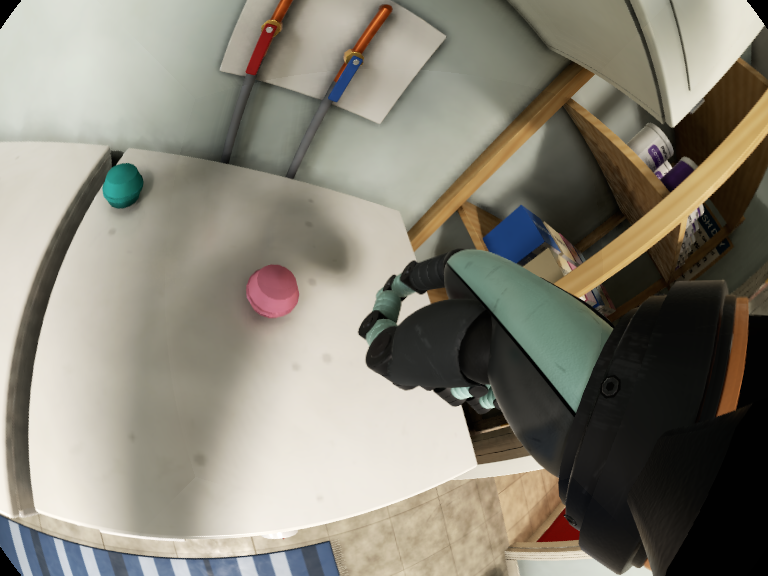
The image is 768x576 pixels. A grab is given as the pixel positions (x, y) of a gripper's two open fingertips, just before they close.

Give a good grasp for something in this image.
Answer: [[238, 280], [303, 309]]

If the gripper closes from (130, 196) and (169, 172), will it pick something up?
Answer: No

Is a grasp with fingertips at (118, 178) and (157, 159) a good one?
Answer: No

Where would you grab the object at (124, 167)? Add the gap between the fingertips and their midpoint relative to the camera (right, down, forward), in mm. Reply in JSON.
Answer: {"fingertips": [[102, 202], [144, 177]], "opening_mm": 75, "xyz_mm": [-354, -135, 245]}

